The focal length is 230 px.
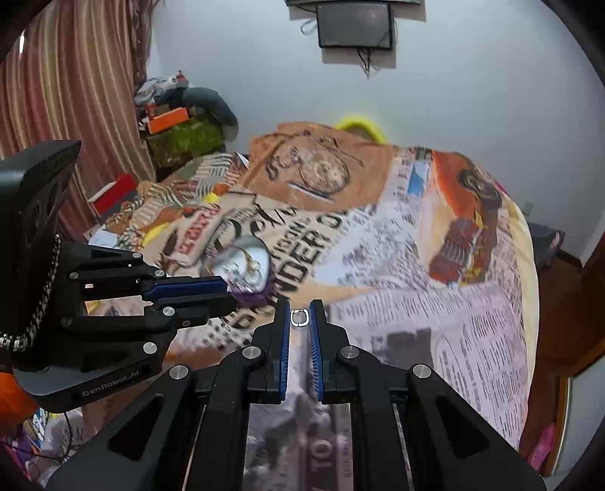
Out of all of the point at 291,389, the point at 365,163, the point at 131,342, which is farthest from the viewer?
the point at 365,163

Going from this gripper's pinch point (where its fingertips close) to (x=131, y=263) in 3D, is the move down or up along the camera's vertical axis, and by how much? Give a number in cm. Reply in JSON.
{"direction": "up", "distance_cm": 2.7}

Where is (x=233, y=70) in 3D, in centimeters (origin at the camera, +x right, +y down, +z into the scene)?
(-42.8, -125.4, 123.6)

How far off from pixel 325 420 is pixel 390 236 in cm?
27.5

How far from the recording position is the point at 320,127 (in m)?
0.667

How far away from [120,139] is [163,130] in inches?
16.87

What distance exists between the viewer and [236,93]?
4.477ft

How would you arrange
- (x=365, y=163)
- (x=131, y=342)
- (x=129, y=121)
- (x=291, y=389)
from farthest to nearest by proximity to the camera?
1. (x=129, y=121)
2. (x=365, y=163)
3. (x=291, y=389)
4. (x=131, y=342)

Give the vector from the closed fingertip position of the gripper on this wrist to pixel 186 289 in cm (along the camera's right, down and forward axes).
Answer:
(-7.1, -1.1, 0.9)

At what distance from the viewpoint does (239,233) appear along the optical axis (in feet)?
1.248

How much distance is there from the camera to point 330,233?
361 mm

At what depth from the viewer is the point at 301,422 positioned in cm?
15.2

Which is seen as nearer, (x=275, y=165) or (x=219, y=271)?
(x=219, y=271)

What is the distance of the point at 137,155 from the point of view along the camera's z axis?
1.384 m

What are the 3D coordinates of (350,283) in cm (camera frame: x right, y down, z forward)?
(7.0, 4.2, 28.3)

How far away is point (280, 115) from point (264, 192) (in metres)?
1.112

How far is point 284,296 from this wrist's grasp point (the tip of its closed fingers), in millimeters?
168

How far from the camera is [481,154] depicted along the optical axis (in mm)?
937

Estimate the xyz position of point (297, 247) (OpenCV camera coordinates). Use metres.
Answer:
(0.005, -0.004, 0.346)

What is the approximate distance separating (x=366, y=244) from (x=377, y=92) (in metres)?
1.161

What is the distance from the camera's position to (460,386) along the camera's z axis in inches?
6.56

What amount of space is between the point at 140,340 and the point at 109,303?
1.017 ft

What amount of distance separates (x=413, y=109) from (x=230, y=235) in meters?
1.234

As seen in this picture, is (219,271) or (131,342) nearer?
(131,342)

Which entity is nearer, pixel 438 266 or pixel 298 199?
pixel 438 266

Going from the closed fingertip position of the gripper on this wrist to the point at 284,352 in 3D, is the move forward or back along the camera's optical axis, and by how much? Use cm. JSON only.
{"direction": "back", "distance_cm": 4.8}

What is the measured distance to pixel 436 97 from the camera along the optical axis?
2.882 ft
